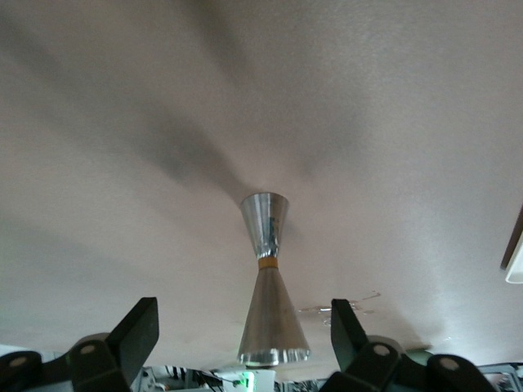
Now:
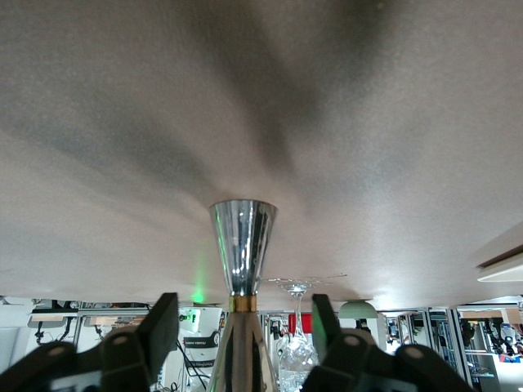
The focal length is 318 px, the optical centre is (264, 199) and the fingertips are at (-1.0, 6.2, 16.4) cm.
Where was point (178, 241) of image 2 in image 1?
[221, 253]
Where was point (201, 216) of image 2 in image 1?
[235, 217]
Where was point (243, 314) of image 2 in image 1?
[264, 271]
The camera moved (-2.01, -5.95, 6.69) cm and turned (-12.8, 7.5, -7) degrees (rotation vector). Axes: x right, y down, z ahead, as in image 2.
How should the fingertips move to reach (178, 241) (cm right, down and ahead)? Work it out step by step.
Same point in image 1: (221, 253)
Lens distortion: small
Corrected for the turn = (221, 253) rotated by (12.8, -7.5, 7) degrees = (176, 174)
Disparity in y = 174 - 241 = -67 px
Pixels from centre = 174 - 199 = -25 px
Depth = (focal length * move down - pixels from centre * move ahead) / disparity = (318 * (-5.95) - (-25) * 6.69) / (-67) = (-1892.1 - (-167.25)) / (-67) = -1724.85 / (-67) = 25.7 cm
Right of the camera = (x - centre x) * depth / focal length = (178 - 264) * 25.7 / 318 = -7.0 cm
Down from the camera = (y - centre y) * depth / focal length = (241 - 199) * 25.7 / 318 = 3.4 cm
Offset = (right, down, depth) - fingertips = (-7.0, 3.4, 25.7) - (-1.0, 6.2, 16.4) = (-6.0, -2.8, 9.3) cm
Between the fingers? no
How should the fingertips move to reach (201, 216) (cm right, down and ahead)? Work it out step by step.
Same point in image 1: (235, 217)
Lens distortion: small
Corrected for the turn = (235, 217) rotated by (12.8, -7.5, 7) degrees = (194, 139)
Disparity in y = 139 - 216 = -77 px
Pixels from centre = 139 - 199 = -60 px
Depth = (focal length * move down - pixels from centre * move ahead) / disparity = (318 * (-5.95) - (-60) * 6.69) / (-77) = (-1892.1 - (-401.4)) / (-77) = -1490.7 / (-77) = 19.4 cm
Right of the camera = (x - centre x) * depth / focal length = (201 - 264) * 19.4 / 318 = -3.8 cm
Down from the camera = (y - centre y) * depth / focal length = (216 - 199) * 19.4 / 318 = 1.0 cm
Offset = (right, down, depth) - fingertips = (-3.8, 1.0, 19.4) - (-1.0, 6.2, 16.4) = (-2.8, -5.2, 3.0) cm
Between the fingers? no
